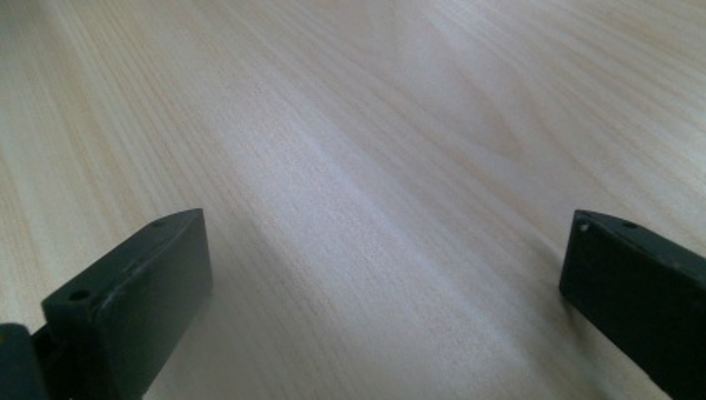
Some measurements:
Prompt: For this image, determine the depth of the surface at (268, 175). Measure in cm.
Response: 11.1

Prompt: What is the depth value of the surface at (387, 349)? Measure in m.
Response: 0.089

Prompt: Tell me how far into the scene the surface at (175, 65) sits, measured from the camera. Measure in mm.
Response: 133

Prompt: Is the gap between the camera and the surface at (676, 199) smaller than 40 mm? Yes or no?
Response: no

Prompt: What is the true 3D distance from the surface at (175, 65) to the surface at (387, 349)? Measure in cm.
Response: 12.2

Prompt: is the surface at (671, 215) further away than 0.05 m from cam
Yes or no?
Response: yes

